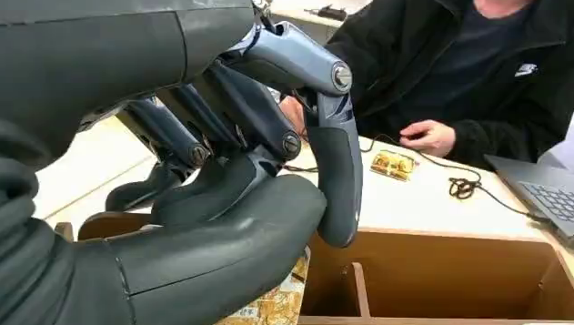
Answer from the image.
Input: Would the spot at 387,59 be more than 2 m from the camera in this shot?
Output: no
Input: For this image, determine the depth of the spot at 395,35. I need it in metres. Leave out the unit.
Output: 0.783
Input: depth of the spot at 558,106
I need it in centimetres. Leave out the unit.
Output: 73.5
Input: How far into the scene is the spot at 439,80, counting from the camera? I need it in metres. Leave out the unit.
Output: 0.789
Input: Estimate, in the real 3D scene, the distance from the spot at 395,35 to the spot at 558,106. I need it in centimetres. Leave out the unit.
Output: 35.5
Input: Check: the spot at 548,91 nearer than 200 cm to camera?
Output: yes
